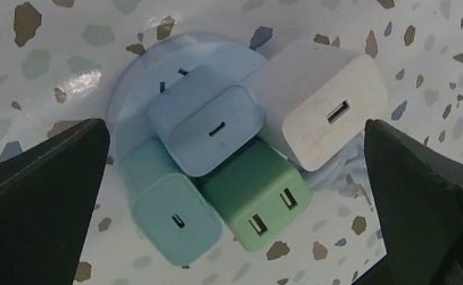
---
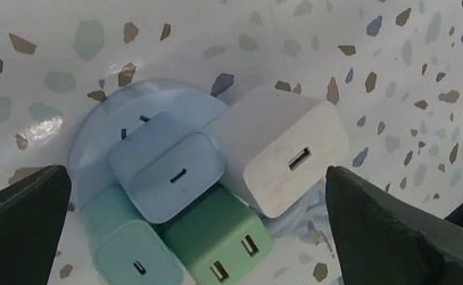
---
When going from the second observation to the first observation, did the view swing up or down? down
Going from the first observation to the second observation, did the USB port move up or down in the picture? down
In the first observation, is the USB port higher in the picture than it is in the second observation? yes
